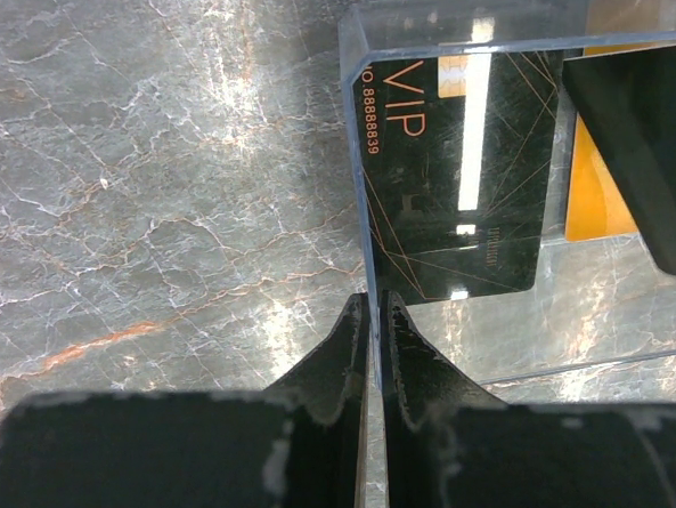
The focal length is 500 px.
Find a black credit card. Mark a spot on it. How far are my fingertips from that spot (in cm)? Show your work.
Where the fingertips would meet: at (376, 304), depth ~ 14.9 cm
Black credit card: at (457, 112), depth ~ 12.7 cm
Forward = object depth - fingertip depth = 12.7 - 14.9 = -2.2 cm
Right of the fingertips ~ 2.1 cm
Down from the fingertips ~ -5.2 cm
Total distance = sqrt(forward**2 + right**2 + down**2) = sqrt((-2.2)**2 + 2.1**2 + (-5.2)**2) = 6.0 cm
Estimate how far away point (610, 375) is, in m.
0.247
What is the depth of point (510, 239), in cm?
15.2
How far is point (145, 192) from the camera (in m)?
0.165
